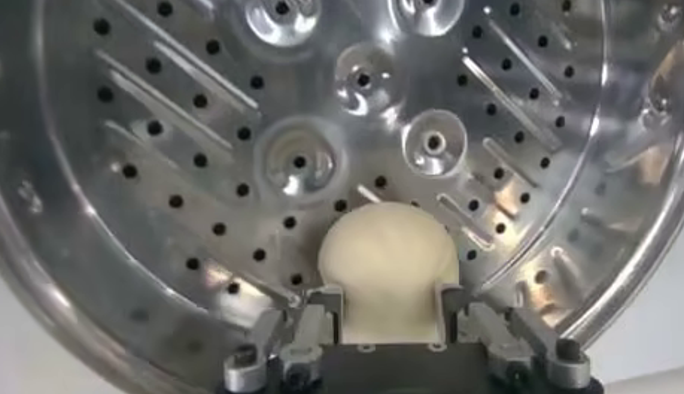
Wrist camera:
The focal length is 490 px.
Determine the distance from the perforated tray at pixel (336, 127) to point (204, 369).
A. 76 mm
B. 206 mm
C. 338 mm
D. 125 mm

D

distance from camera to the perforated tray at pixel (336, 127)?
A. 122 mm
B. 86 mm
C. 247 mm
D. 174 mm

C

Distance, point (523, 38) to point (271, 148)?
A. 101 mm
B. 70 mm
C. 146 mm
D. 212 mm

C

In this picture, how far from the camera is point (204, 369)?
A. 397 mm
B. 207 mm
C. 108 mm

B

